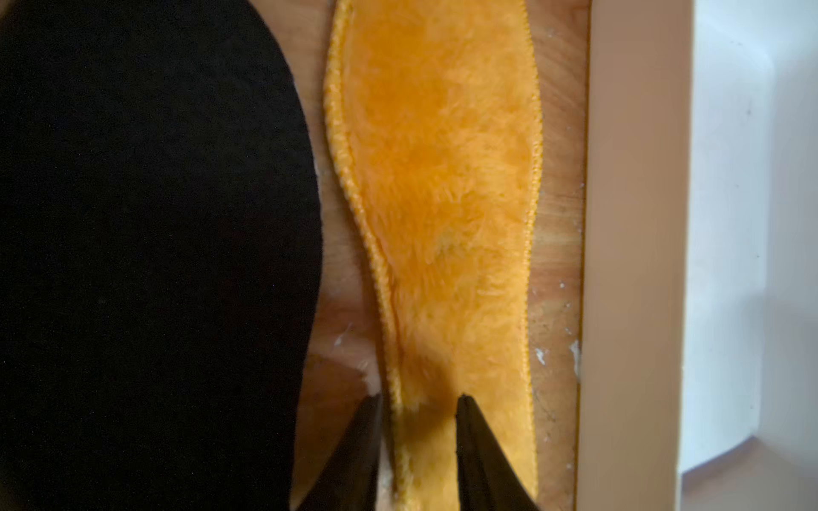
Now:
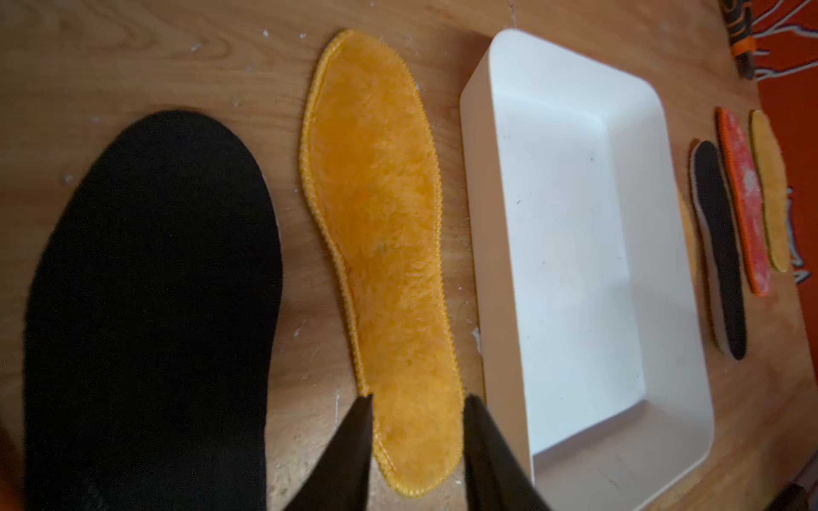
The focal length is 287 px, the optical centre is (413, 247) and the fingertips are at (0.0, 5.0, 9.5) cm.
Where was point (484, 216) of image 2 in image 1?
[623, 184]
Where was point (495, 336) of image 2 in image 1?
[607, 351]
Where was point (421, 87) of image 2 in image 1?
out of view
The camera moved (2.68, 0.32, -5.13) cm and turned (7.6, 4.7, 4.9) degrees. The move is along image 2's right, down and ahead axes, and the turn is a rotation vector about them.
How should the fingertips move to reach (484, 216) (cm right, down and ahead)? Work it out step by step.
In image 1: (623, 184)
Lens distortion: small
Without the rotation = (623, 184) rotated by (-7.6, -4.7, -4.9) degrees = (581, 210)
Disparity in x = 581 - 484 = 97 px
Pixels from centre = 581 - 413 = 168 px
Depth = (focal length * move right - pixels from centre * move ahead) / disparity = (287 * 2.68 - 168 * (-5.13)) / 97 = (769.16 - (-861.84)) / 97 = 1631 / 97 = 16.8 cm
Right of the camera = (x - centre x) * depth / focal length = (484 - 413) * 16.8 / 287 = 4.2 cm
Down from the camera = (y - centre y) * depth / focal length = (216 - 247) * 16.8 / 287 = -1.8 cm
From the fingertips = (right, down, depth) - fingertips = (4.2, -1.8, 16.8) - (0.0, 5.0, 9.5) = (4.2, -6.8, 7.3) cm
Between the fingers? no
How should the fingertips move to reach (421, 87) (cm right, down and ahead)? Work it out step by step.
In image 1: out of view, so can't triangulate
Depth ~ 18.4 cm
Right of the camera ~ 0.6 cm
Down from the camera ~ -9.6 cm
From the fingertips = (right, down, depth) - fingertips = (0.6, -9.6, 18.4) - (0.0, 5.0, 9.5) = (0.6, -14.6, 8.9) cm
Between the fingers? no
